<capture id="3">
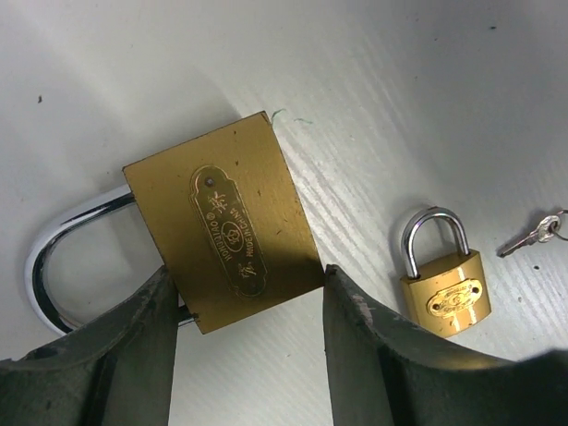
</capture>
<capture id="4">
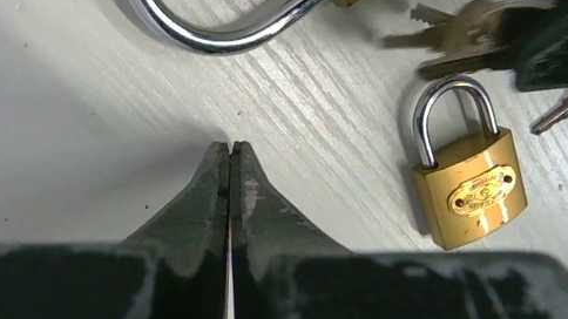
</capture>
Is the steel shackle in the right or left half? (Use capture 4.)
right

